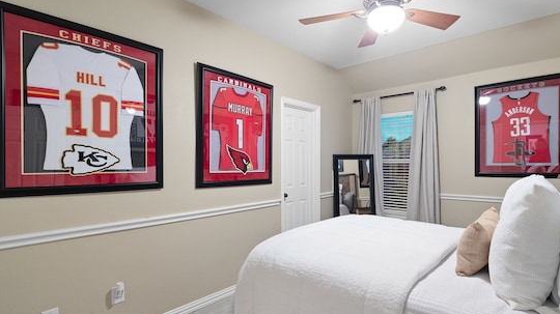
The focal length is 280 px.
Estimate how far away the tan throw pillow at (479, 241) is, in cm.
137.5
